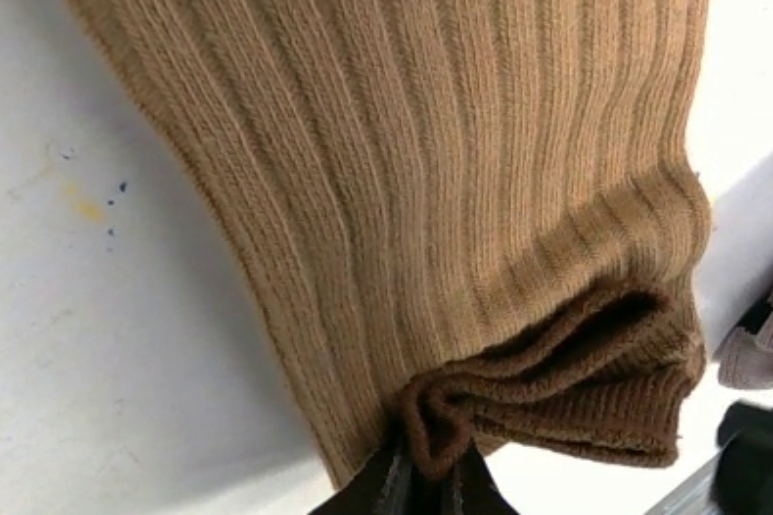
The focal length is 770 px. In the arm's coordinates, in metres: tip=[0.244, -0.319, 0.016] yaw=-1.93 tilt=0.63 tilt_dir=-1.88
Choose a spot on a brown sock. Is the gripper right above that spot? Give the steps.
Brown sock: pixel (417, 87)
Going straight down, the gripper lands at: (412, 420)
Offset right in the picture ~ 0.000 m
Offset up in the picture ~ 0.077 m
Picture right, in the arm's axes = (cos(yaw), sin(yaw)) = (cos(-1.93), sin(-1.93)) = (-0.352, -0.936)
Picture up, in the arm's axes = (-sin(yaw), cos(yaw)) = (0.936, -0.352)
Move = offset right * picture right + offset up * picture up = 0.000 * (-0.352, -0.936) + 0.077 * (0.936, -0.352) = (0.072, -0.027) m
Goal = tip + move = (0.244, -0.319) + (0.072, -0.027) = (0.316, -0.346) m
Distance to move = sqrt(0.072**2 + (-0.027)**2) = 0.077 m
Lined up (within 0.02 m)? 0.077 >= 0.02, so no
